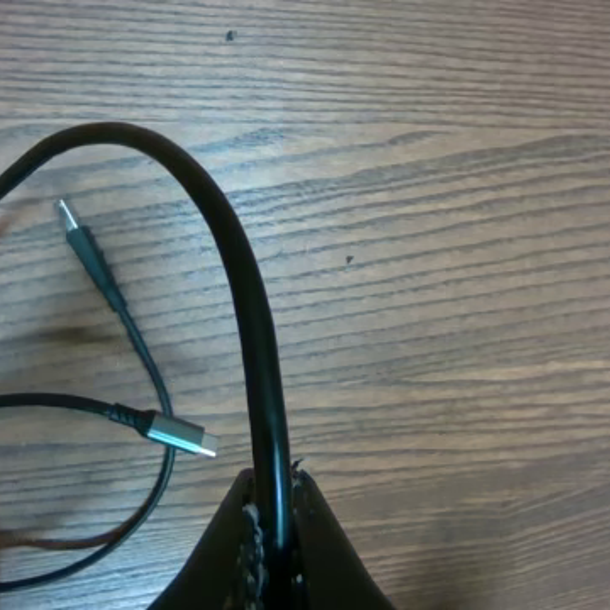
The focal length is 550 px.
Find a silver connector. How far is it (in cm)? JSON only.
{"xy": [171, 431], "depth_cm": 24.3}
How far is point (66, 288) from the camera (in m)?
0.231
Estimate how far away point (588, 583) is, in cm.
31.3
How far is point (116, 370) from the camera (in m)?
0.238
